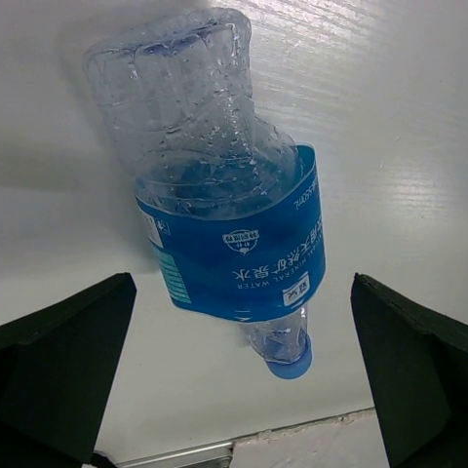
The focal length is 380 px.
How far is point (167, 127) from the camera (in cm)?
12.0
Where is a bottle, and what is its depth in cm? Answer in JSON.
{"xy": [171, 83], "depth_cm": 11.3}
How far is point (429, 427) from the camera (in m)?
0.083
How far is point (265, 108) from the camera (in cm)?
17.5
